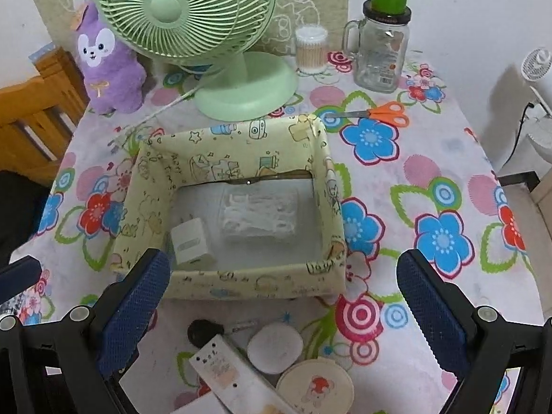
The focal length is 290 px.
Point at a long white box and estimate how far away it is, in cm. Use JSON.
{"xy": [246, 390], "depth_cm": 20.6}
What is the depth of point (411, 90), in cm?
45.3
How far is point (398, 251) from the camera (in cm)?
29.8
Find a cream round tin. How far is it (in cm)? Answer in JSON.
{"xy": [314, 390], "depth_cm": 21.5}
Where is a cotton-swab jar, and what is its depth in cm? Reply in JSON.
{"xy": [311, 48], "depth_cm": 44.9}
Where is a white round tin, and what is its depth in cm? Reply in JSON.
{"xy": [274, 346], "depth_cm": 23.8}
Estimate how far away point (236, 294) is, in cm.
24.2
